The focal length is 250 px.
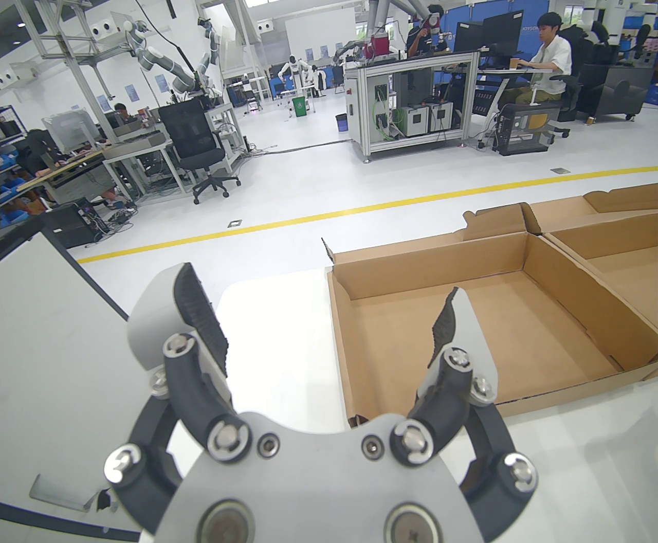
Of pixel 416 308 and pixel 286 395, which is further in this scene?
pixel 416 308

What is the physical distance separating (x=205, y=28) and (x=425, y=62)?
2966 millimetres

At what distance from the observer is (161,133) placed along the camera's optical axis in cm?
292.5

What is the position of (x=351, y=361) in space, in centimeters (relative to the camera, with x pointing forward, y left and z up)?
(26.5, -3.4, -9.4)

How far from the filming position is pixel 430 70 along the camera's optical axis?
107.44 inches

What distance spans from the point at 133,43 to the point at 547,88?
4449mm

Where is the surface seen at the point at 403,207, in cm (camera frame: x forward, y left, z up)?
(196.0, -66.9, 53.6)

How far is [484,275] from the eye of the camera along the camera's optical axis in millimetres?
393

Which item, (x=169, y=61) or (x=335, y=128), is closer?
(x=169, y=61)

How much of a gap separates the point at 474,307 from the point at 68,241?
379.0 centimetres

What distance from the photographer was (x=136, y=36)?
2382mm

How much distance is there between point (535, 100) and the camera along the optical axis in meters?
2.386

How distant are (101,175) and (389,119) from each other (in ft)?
12.131

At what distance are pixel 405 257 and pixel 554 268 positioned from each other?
0.672ft

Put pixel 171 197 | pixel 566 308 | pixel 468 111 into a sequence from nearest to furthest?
pixel 566 308, pixel 468 111, pixel 171 197

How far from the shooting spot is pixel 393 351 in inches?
12.75

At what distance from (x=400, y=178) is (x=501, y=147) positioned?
119.0 cm

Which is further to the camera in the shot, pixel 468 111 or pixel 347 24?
pixel 347 24

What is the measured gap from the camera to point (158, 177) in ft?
11.458

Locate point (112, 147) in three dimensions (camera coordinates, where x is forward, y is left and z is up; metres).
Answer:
(2.884, 2.589, 1.580)

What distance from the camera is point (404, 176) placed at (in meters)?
2.375

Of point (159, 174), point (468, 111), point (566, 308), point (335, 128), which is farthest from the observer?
point (335, 128)

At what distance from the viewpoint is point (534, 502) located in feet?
0.614
